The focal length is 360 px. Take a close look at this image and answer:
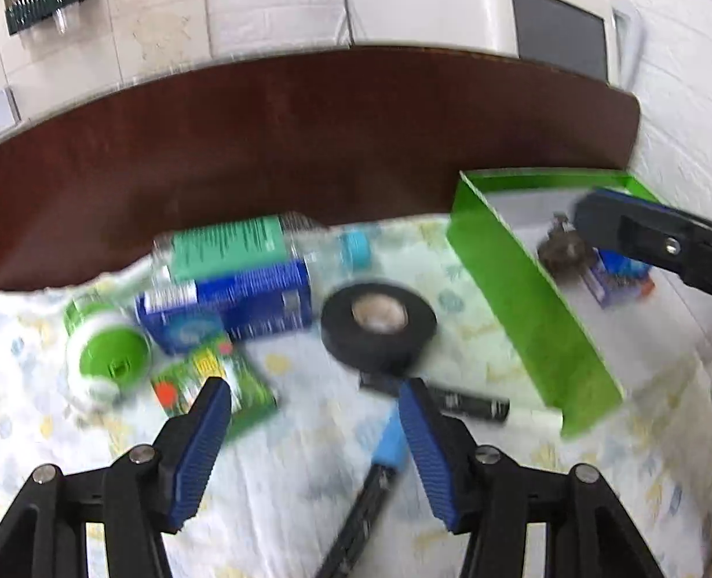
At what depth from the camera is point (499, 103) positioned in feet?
0.792

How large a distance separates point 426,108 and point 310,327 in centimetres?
18.0

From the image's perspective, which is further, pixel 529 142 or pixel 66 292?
pixel 529 142

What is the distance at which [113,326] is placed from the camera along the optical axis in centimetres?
17.5

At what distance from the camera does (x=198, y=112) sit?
19.0cm

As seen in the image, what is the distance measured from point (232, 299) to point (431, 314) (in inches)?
5.00

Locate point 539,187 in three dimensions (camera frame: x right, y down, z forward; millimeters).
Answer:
(178, -97, 300)

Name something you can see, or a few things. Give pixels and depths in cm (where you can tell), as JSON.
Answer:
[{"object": "blue cap", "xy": [356, 250], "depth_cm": 25.1}, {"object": "plastic bottle", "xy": [260, 244], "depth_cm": 22.0}, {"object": "patterned cloth", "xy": [29, 438]}, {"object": "blue carton", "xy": [232, 302], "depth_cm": 19.7}, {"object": "green box", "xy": [539, 322], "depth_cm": 20.9}, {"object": "green-capped tub", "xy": [107, 359], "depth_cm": 17.1}]

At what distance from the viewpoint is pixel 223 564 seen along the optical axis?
0.443 ft

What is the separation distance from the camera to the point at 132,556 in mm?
39

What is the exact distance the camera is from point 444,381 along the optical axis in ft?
0.729

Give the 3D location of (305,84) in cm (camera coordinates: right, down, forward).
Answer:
(-2.9, -13.1, 19.9)

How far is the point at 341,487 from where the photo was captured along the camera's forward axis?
0.570ft

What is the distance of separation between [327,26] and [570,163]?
22.22 inches

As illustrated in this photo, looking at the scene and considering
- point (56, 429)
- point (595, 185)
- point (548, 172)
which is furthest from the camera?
point (595, 185)

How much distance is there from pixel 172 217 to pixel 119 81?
56.3 centimetres

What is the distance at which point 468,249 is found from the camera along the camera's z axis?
0.925 ft

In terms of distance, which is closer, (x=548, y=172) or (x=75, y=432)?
(x=75, y=432)
